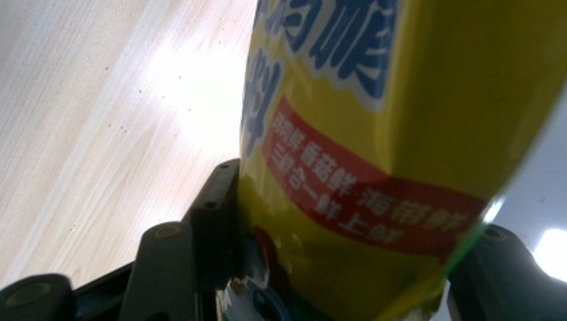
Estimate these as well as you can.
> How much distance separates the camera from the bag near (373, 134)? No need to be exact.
~5 cm
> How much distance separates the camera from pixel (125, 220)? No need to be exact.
~28 cm
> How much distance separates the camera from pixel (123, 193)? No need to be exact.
~26 cm
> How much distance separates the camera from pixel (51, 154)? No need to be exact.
~18 cm
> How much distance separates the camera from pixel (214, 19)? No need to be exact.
~26 cm
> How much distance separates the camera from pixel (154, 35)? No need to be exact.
~21 cm
